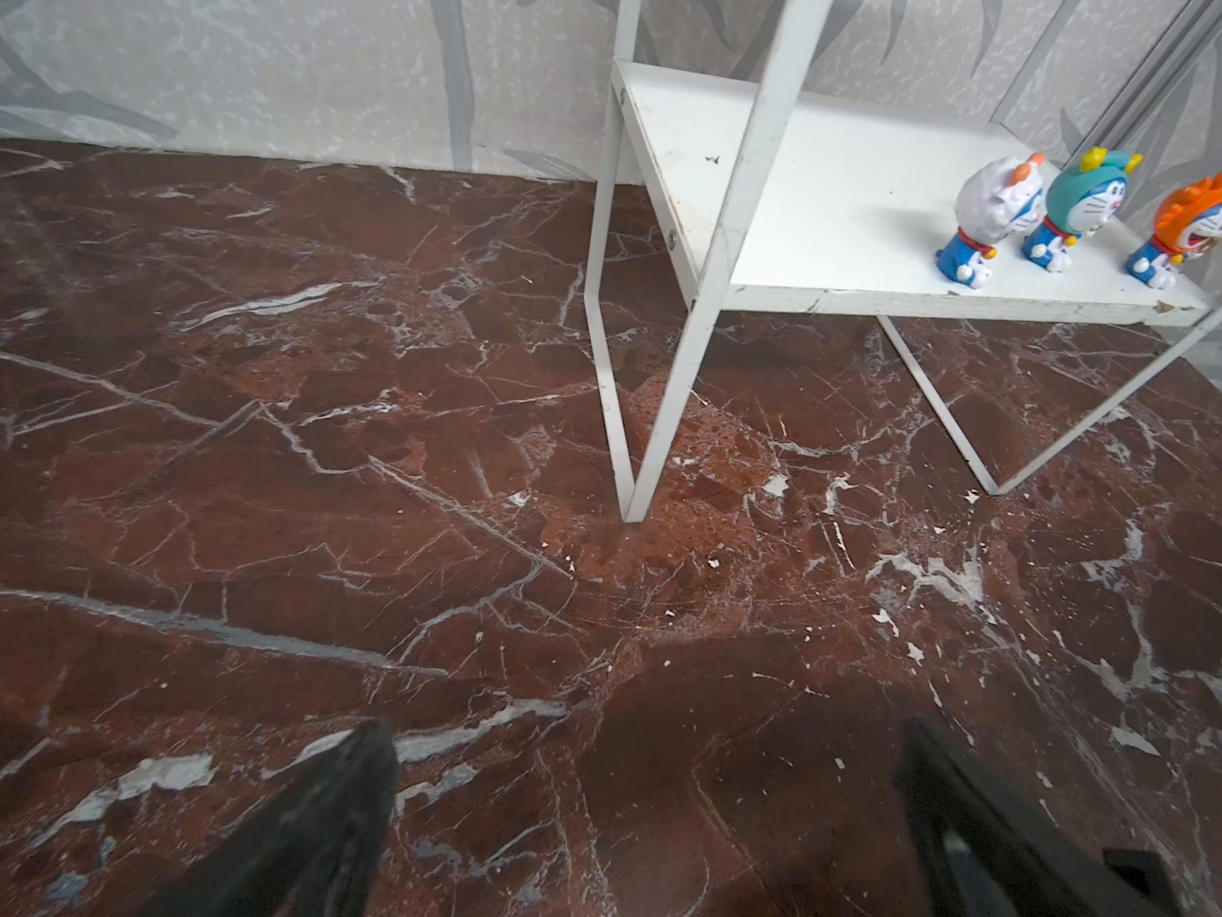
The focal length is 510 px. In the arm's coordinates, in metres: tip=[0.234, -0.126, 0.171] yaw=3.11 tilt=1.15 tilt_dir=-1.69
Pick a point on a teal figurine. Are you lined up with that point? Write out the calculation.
Teal figurine: pixel (1084, 199)
Spot straight below the gripper: (564, 835)
Gap right in the image ≈ 0.195 m
Gap up in the image ≈ 0.205 m
Image right, in the arm's axes = (cos(yaw), sin(yaw)) = (cos(3.11), sin(3.11)) = (-1.000, 0.032)
Image up, in the arm's axes = (-sin(yaw), cos(yaw)) = (-0.032, -1.000)
Move = gap right × image right + gap up × image up = 0.195 × (-1.000, 0.032) + 0.205 × (-0.032, -1.000) = (-0.202, -0.199) m
Goal = tip + move = (0.234, -0.126) + (-0.202, -0.199) = (0.032, -0.325) m
Distance to move = √((-0.202)² + (-0.199)²) = 0.284 m
Lined up (within 0.02 m)? 0.284 ≥ 0.02, so no
